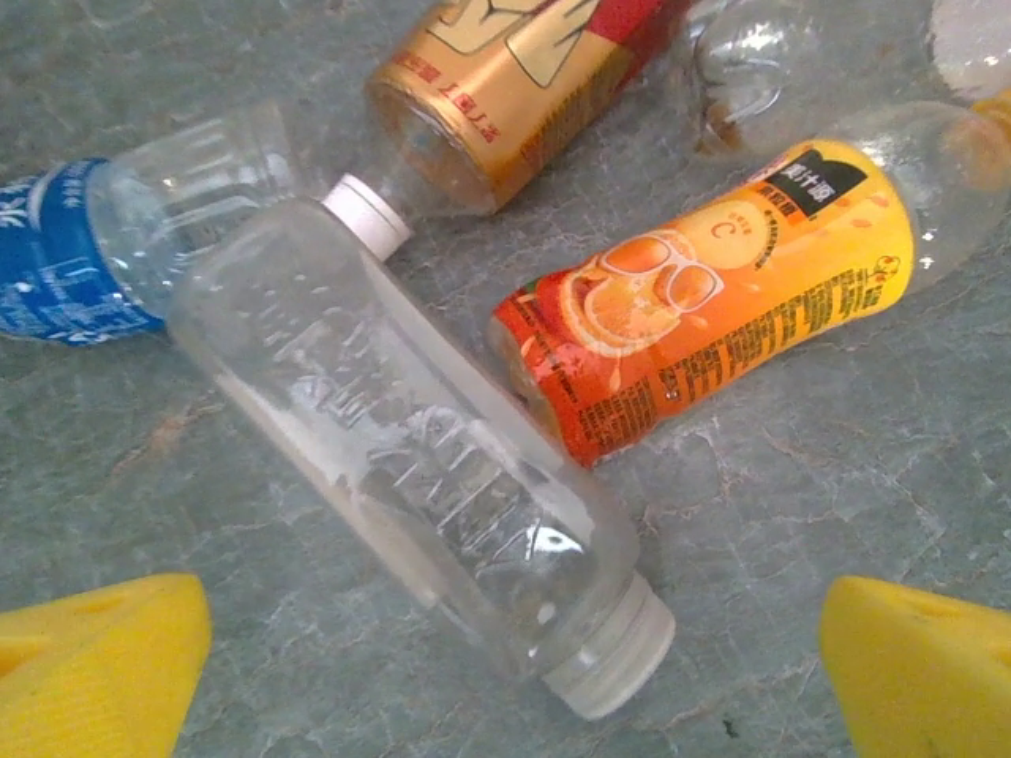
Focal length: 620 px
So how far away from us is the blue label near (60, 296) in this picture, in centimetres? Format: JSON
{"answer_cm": 20.4}
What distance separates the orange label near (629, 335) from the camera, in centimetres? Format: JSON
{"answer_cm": 18.1}
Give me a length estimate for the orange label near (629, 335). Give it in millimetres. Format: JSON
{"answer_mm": 123}
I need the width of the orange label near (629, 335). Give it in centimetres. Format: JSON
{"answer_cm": 5.2}
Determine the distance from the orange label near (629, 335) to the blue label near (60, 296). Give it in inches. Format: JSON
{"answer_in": 7.3}
